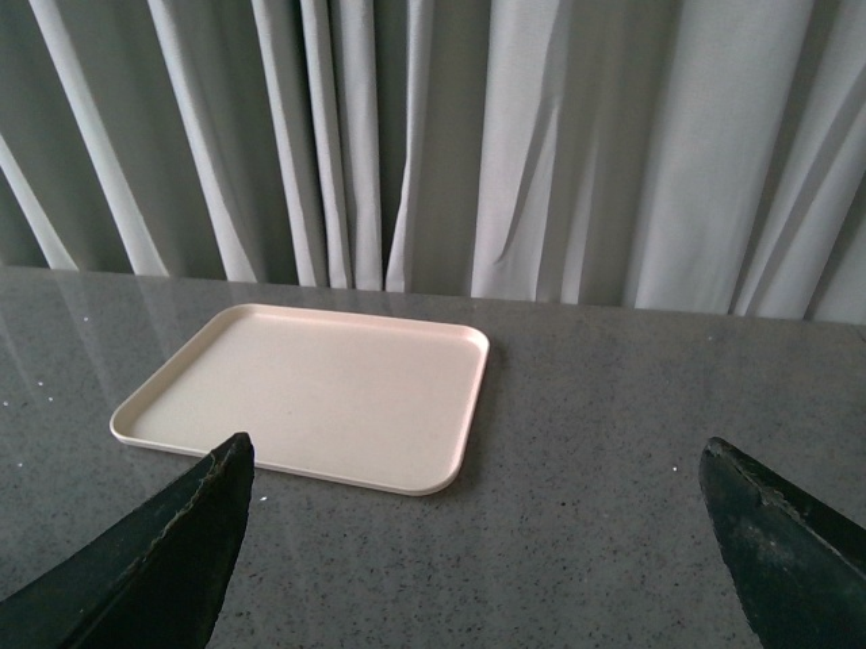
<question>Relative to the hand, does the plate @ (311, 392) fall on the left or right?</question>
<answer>left</answer>
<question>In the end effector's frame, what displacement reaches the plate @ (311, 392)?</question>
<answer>left by 4.8 in, down by 9.0 in, forward by 12.9 in</answer>
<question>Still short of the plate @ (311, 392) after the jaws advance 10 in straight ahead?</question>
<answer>yes</answer>
